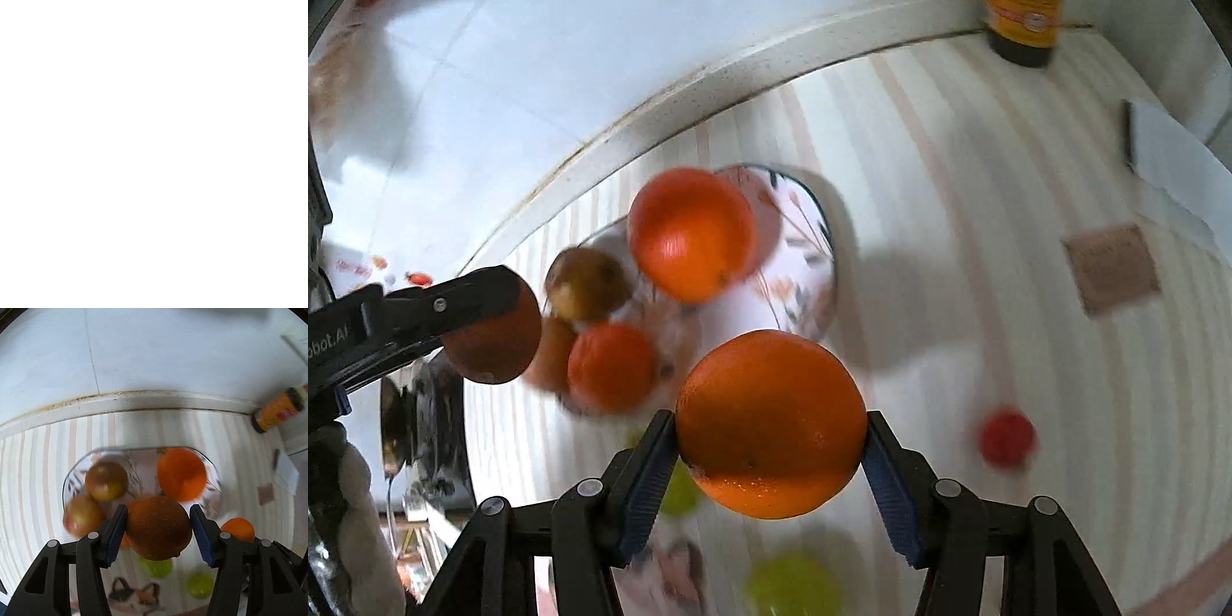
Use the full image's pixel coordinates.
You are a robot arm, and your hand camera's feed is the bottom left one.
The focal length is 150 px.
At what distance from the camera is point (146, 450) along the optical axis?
9.35 inches

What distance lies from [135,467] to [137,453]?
2.5 centimetres

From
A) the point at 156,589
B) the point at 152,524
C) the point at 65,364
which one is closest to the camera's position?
the point at 152,524

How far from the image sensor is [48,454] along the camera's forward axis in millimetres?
233

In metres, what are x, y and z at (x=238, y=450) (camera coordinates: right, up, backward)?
(0.200, 0.029, -0.302)

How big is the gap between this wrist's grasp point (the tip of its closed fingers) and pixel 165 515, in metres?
0.03

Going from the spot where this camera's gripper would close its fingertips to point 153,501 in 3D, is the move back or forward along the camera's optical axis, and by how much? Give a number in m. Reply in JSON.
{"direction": "back", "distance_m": 0.024}

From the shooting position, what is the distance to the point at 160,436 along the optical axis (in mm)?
276

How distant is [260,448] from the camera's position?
319 millimetres

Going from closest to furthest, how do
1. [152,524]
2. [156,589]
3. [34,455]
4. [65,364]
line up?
[152,524]
[65,364]
[156,589]
[34,455]

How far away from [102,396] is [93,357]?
0.09 m

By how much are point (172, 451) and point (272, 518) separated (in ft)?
1.17

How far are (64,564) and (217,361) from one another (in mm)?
294

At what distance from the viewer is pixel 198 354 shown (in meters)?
0.17

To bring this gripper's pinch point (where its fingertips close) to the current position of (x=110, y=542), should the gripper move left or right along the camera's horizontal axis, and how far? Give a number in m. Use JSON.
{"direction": "left", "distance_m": 0.028}

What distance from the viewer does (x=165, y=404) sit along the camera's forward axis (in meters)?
0.28

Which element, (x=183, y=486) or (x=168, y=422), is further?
(x=168, y=422)

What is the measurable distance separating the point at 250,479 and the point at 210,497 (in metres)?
0.14

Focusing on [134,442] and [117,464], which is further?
[134,442]

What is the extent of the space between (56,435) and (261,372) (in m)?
0.42

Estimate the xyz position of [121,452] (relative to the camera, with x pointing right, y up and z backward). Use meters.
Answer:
(-0.052, 0.015, -0.231)

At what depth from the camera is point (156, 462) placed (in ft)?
0.82

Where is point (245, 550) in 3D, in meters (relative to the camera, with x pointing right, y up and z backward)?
(0.050, -0.048, -0.057)

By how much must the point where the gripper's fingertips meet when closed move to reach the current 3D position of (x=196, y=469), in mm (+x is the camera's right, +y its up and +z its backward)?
(54, 31, -62)

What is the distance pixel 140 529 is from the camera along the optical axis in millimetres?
91

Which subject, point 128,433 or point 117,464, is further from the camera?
point 128,433

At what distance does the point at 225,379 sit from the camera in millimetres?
221
